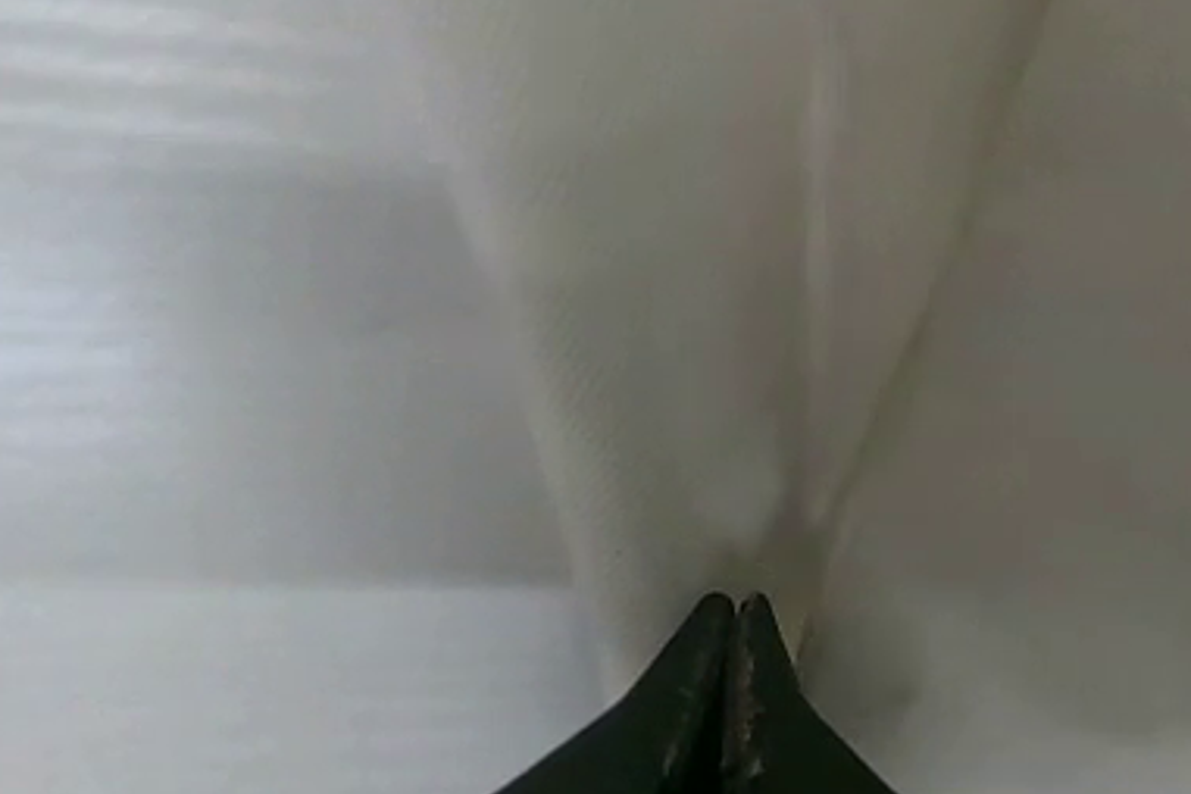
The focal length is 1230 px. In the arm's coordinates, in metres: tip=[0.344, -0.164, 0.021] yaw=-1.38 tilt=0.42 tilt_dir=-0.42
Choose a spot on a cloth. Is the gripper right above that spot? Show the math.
Cloth: at (1114, 214)
Going straight down, the gripper lands at: (722, 595)
Error right in the picture ~ 0.046 m
Error up in the picture ~ 0.046 m
Picture right, in the arm's axes = (cos(yaw), sin(yaw)) = (cos(-1.38), sin(-1.38)) = (0.190, -0.982)
Picture up, in the arm's axes = (-sin(yaw), cos(yaw)) = (0.982, 0.190)
Move = error right * picture right + error up * picture up = 0.046 * (0.190, -0.982) + 0.046 * (0.982, 0.190) = (0.054, -0.036) m
New position = tip + move = (0.344, -0.164) + (0.054, -0.036) = (0.398, -0.200) m
Length of the move = sqrt(0.054**2 + (-0.036)**2) = 0.065 m
Lined up (within 0.02 m)? 0.065 >= 0.02, so no
